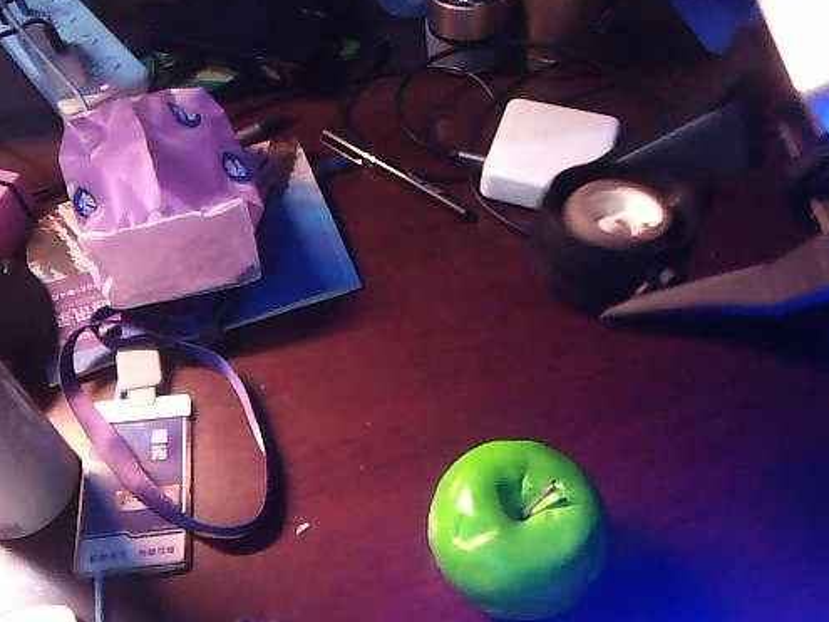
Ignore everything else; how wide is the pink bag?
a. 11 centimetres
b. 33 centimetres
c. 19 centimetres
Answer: a
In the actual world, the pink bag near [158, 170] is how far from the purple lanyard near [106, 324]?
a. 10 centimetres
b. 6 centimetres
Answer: a
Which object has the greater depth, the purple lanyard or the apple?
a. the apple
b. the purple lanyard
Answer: b
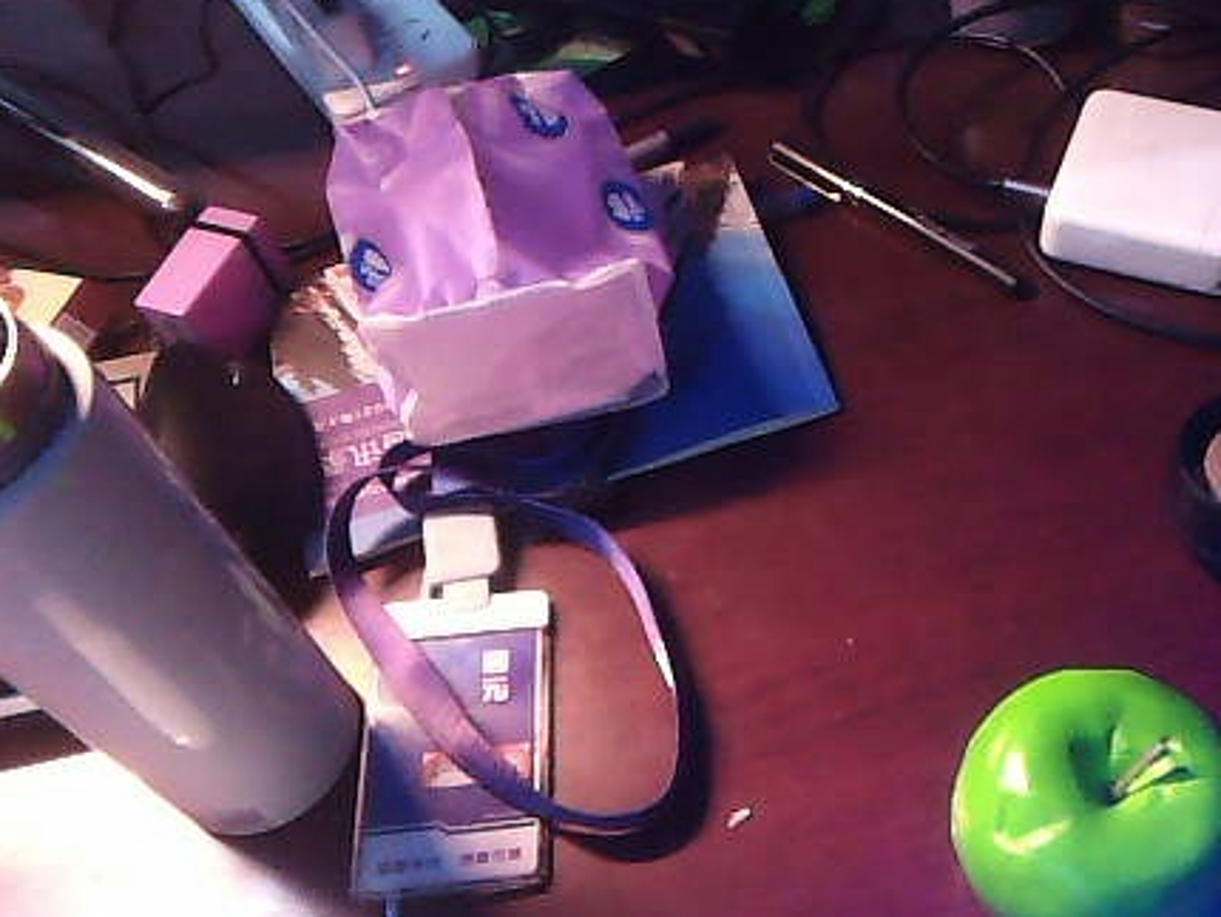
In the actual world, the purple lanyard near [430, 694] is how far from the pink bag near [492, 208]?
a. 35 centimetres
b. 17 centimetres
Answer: b
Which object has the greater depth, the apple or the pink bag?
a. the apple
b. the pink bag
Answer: b
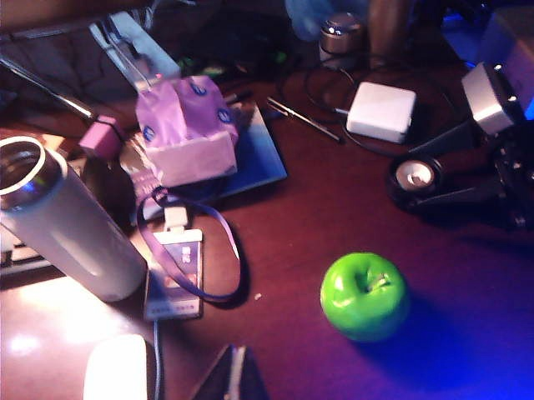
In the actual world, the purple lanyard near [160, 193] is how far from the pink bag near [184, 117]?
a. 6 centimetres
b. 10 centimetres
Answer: b
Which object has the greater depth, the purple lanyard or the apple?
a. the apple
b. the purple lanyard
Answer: b
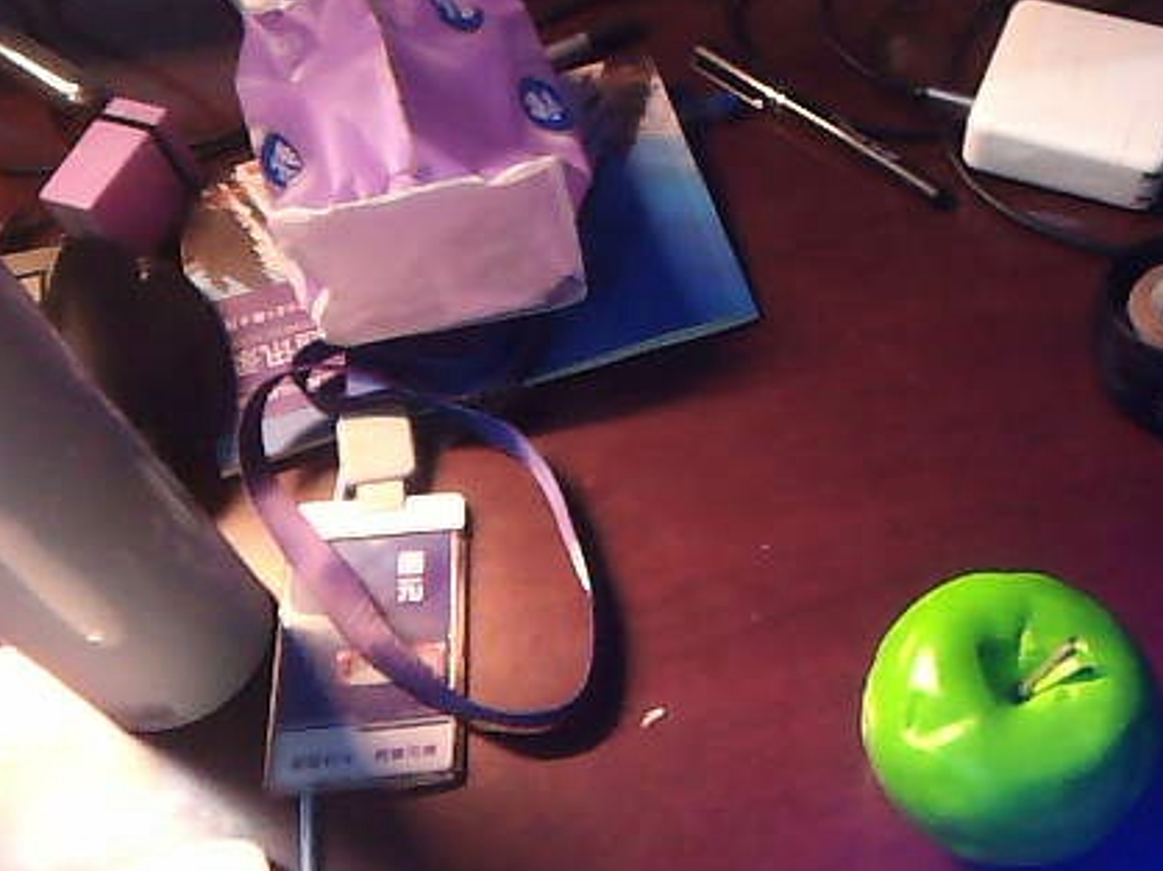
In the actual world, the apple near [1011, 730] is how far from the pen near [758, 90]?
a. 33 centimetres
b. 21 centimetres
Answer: a
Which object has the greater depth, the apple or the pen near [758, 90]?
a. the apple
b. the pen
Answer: b
